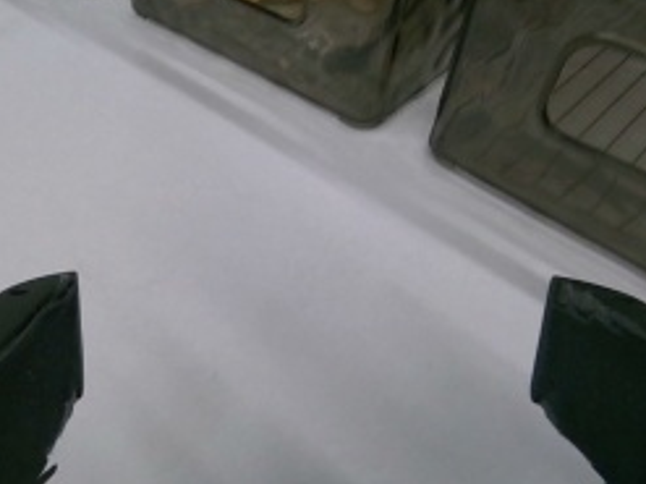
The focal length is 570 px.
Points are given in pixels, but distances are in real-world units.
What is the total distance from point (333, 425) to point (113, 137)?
0.141 m

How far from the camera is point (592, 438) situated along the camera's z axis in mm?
87

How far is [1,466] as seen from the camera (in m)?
0.062

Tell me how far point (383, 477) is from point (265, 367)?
0.135 ft

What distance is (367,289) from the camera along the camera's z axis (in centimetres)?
17.6

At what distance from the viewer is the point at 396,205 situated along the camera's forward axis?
20.0 centimetres

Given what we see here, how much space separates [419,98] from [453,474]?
0.153m

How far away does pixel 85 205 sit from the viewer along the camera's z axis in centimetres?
19.0

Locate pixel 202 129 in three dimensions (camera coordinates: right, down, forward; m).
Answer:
(-0.048, -0.044, 0.222)

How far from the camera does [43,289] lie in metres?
0.080

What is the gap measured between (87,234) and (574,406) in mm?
151

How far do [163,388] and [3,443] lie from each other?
0.286 feet

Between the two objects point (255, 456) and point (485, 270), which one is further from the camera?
point (485, 270)

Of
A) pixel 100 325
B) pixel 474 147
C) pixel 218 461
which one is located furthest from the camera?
pixel 474 147

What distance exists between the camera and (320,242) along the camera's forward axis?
18.7 cm

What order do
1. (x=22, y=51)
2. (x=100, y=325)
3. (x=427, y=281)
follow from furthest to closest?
(x=22, y=51) → (x=427, y=281) → (x=100, y=325)

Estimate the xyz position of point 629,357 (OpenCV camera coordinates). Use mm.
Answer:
(40, 15, 80)

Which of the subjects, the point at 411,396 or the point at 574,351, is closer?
the point at 574,351

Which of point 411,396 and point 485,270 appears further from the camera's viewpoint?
point 485,270

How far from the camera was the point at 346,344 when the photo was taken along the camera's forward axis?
0.534 ft

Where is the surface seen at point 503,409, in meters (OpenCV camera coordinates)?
(0.046, 0.044, 0.153)

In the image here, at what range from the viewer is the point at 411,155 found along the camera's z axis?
218 mm
